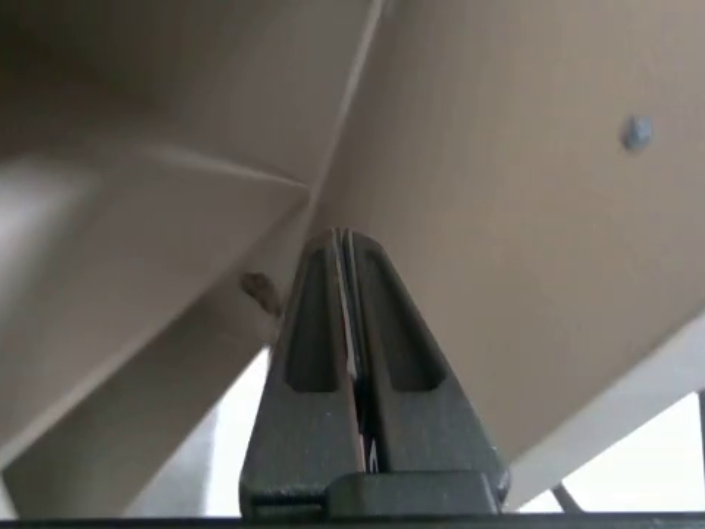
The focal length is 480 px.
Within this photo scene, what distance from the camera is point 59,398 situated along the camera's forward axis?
0.266 metres

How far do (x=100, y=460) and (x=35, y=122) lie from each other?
36.4cm

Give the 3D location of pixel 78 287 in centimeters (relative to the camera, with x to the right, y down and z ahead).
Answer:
(-20.0, 1.7, 32.9)

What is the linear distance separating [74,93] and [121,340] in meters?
0.354

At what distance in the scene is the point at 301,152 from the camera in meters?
0.486

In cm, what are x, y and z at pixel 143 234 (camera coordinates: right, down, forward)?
(-17.7, -2.6, 38.9)

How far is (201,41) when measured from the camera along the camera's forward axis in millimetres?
466

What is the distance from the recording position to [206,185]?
46.4 centimetres

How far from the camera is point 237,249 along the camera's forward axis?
0.413m

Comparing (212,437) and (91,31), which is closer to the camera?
(91,31)

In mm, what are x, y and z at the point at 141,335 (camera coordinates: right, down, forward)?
(-147, 50, 319)

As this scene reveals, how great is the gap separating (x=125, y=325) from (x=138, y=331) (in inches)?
0.42

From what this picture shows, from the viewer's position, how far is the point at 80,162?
0.429 m

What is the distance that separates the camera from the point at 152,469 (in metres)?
0.507

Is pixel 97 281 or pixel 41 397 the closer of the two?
pixel 41 397

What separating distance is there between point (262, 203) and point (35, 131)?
0.235 metres

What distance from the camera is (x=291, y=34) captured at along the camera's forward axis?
0.432 m

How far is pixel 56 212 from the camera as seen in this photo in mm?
374

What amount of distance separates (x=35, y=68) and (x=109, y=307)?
0.384 meters

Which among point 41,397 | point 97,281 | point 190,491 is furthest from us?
point 190,491

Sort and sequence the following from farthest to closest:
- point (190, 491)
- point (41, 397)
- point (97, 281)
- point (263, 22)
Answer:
point (190, 491) → point (263, 22) → point (97, 281) → point (41, 397)

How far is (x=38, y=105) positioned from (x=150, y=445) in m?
0.395

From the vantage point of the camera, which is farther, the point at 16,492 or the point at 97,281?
the point at 16,492
